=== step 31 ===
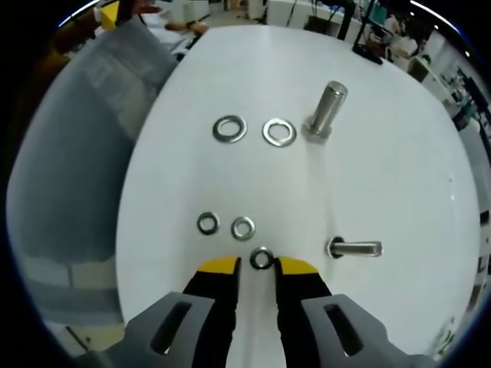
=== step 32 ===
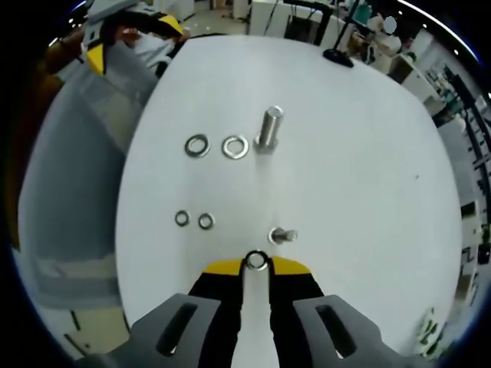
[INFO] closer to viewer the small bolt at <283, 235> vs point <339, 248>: the small bolt at <283, 235>
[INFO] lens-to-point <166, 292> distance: 0.145 m
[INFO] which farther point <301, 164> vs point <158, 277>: point <301, 164>
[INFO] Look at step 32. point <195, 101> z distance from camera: 0.232 m
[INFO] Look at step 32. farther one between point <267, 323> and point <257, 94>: point <257, 94>
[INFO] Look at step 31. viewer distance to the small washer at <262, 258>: 0.119 m
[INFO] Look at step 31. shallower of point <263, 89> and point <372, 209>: point <372, 209>
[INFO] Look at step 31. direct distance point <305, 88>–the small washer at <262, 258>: 0.211 m
